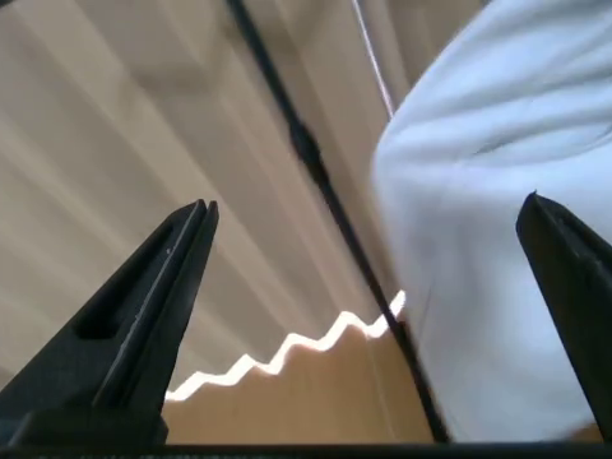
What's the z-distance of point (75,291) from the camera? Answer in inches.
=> 40.6
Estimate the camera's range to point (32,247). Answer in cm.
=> 92.0
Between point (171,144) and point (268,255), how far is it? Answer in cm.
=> 36.7
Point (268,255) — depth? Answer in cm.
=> 104.8
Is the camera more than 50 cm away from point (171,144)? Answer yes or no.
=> yes
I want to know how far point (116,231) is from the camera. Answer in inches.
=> 36.7
